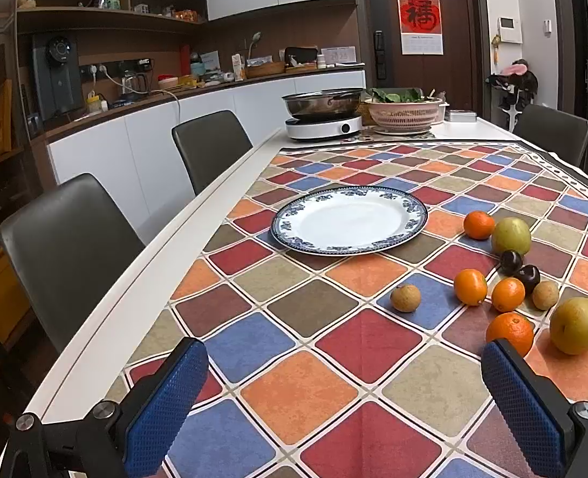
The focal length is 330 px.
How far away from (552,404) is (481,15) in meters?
2.704

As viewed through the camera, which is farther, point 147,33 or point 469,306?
point 147,33

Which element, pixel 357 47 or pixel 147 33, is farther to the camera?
pixel 357 47

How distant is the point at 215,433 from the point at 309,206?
0.375m

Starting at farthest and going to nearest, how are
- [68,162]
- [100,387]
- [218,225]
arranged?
[68,162]
[218,225]
[100,387]

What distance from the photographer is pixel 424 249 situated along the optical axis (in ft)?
1.225

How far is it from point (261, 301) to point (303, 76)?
1993 mm

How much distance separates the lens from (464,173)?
1.925 feet

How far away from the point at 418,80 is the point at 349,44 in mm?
626

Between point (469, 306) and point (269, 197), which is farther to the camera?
point (269, 197)

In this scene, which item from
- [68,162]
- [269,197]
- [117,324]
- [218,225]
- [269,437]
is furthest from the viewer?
[68,162]

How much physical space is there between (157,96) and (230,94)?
796 millimetres

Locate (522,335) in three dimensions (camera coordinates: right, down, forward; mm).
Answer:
(166, 72, 194)

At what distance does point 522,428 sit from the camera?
64mm

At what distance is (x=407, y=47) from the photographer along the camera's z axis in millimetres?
2135

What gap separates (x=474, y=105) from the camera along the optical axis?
2.194 m

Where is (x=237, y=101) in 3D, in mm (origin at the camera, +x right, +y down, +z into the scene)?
(-404, -914, 2077)

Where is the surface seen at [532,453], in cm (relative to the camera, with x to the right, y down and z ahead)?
(5.9, 5.6, 5.5)

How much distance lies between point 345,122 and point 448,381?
0.858 m

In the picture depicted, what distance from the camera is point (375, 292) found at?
0.320 m

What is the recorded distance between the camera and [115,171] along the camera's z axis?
40.93 inches

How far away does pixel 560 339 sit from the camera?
18.6 centimetres

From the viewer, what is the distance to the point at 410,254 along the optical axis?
14.51 inches
